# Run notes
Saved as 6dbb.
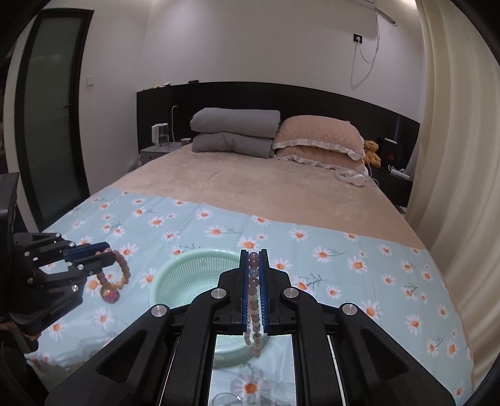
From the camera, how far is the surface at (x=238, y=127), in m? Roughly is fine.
Its depth is about 1.2 metres.
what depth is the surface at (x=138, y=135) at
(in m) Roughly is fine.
Its depth is about 1.9 metres.
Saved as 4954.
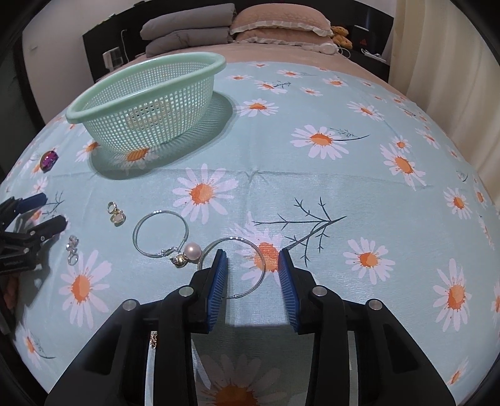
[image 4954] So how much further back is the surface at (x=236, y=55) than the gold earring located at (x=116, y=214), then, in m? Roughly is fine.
It's 0.4 metres farther away.
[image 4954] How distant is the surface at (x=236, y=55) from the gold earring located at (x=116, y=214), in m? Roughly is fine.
Roughly 0.7 metres.
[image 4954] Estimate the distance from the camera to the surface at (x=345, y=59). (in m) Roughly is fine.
Maybe 0.7 metres.
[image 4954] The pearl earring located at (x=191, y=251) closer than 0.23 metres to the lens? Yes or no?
Yes.
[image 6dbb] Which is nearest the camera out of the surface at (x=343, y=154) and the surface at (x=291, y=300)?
I'd say the surface at (x=291, y=300).
